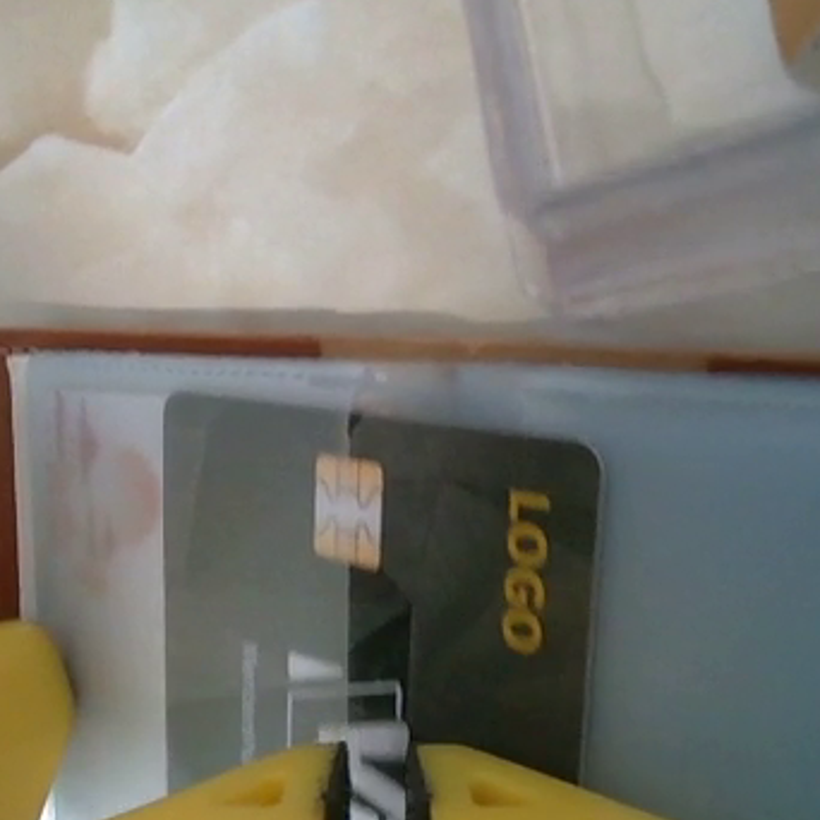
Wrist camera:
To face the black card @ [447, 545] head-on, the hand should translate 0.007 m to the right and 0.021 m up.
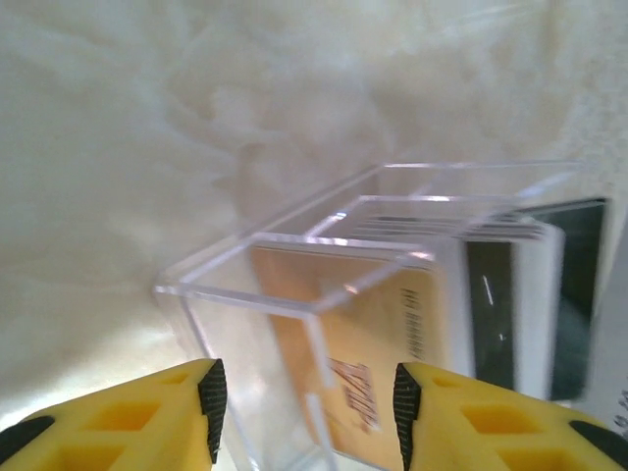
To face the black card @ [580, 294] head-on, the hand should translate 0.089 m to the right and 0.000 m up.
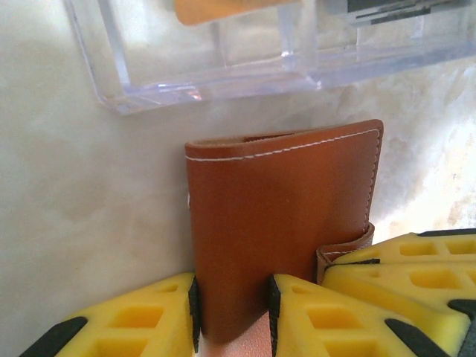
To face the card holder @ [282, 216] head-on, the hand should translate 0.013 m to the right and 0.026 m up.
